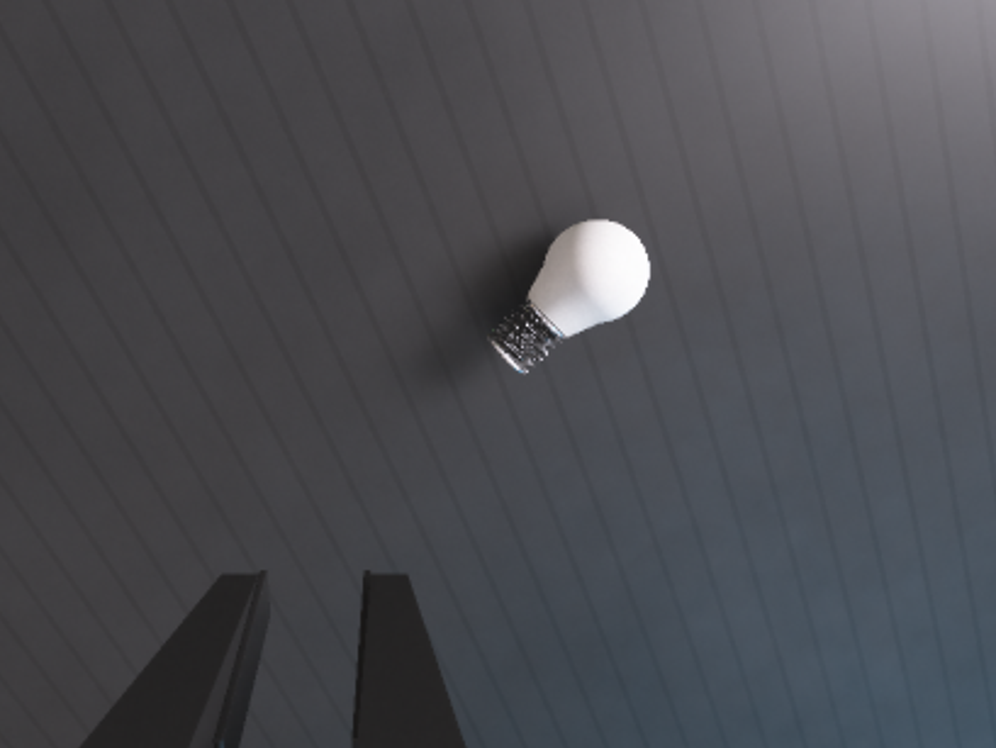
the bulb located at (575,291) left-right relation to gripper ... Right
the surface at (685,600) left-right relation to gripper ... Right
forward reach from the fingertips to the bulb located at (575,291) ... 0.118 m
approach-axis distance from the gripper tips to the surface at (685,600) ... 0.143 m
